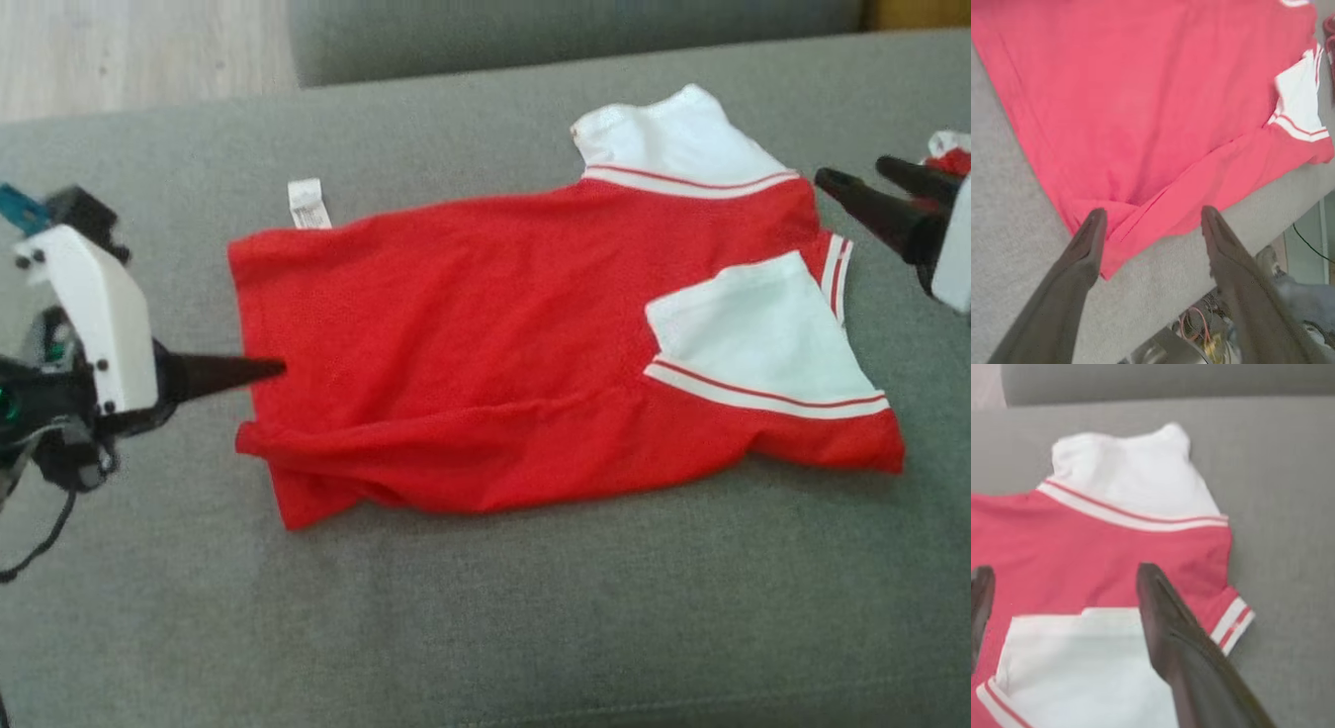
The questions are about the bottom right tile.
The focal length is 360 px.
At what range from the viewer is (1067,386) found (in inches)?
20.73

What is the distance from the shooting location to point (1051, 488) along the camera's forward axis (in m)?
0.305

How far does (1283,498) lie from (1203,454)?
7.6 centimetres

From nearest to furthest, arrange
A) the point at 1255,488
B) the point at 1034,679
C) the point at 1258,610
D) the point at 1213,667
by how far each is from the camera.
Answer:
the point at 1213,667, the point at 1034,679, the point at 1258,610, the point at 1255,488

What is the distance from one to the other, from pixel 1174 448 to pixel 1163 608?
26.3cm

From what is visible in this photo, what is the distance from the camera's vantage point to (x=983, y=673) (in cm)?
23.0

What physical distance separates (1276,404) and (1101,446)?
0.173 metres

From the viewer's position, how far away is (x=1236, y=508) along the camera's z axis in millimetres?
302

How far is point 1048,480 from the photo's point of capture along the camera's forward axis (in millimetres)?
312

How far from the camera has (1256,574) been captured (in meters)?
0.274

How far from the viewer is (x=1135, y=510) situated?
29.7 centimetres

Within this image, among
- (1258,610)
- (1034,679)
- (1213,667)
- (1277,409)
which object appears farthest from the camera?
(1277,409)

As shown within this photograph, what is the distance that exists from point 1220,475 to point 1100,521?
108 millimetres

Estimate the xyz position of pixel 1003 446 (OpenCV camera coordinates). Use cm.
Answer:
(-15.9, -10.9, 36.1)

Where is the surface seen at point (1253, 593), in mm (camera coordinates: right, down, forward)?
(66, 32, 268)

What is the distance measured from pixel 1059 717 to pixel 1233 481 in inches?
8.82

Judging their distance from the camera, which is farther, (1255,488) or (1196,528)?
(1255,488)

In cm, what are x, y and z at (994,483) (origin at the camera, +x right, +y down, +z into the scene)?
(-15.5, -6.3, 33.2)

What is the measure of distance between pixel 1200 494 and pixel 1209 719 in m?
0.244

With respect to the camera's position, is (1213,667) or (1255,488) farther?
(1255,488)

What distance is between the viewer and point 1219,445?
34.0 centimetres

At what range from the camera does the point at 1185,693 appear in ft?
0.253

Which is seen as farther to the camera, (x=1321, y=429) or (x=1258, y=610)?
(x=1321, y=429)
